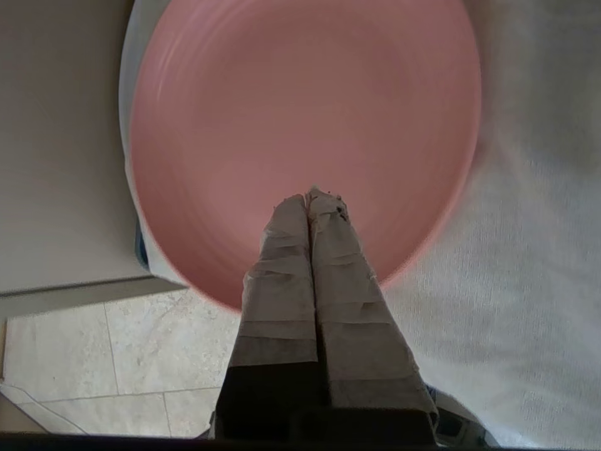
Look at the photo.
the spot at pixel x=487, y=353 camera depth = 0.173 meters
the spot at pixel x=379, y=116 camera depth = 0.188 meters
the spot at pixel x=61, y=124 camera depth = 0.249 meters
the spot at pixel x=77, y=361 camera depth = 1.222 meters
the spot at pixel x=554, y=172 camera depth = 0.152 meters
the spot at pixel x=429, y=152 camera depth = 0.173 meters
